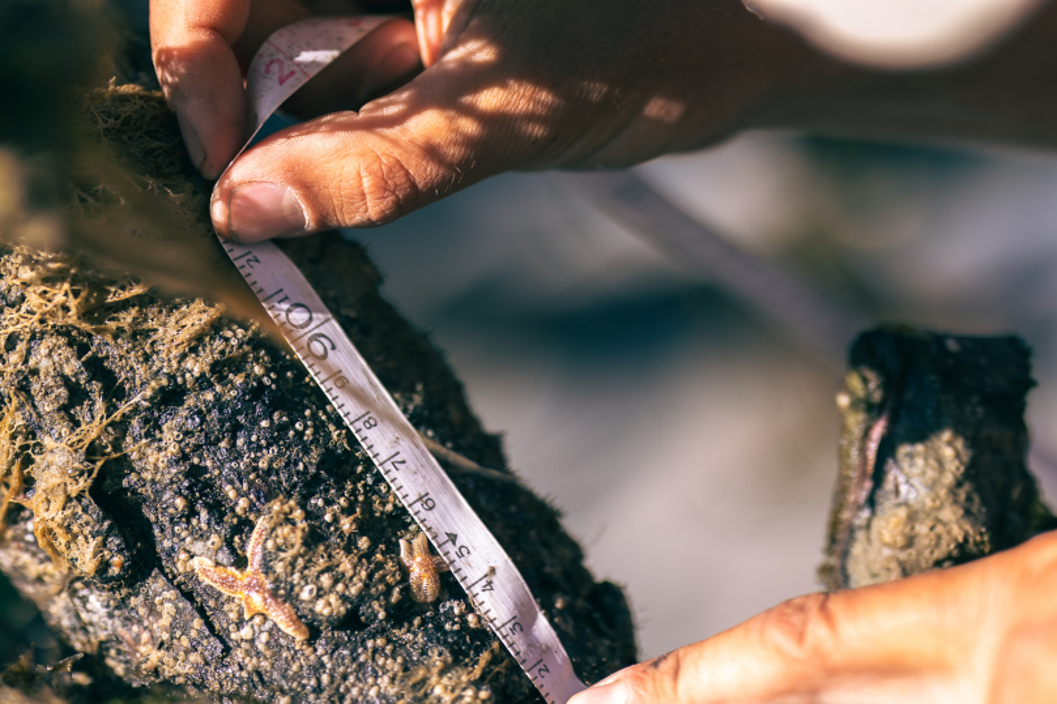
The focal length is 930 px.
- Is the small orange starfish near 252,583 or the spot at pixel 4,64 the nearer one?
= spot at pixel 4,64
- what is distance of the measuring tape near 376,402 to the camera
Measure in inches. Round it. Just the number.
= 7
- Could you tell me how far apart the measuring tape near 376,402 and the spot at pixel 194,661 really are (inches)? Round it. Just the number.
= 2
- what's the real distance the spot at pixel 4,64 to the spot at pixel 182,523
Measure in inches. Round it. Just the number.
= 3
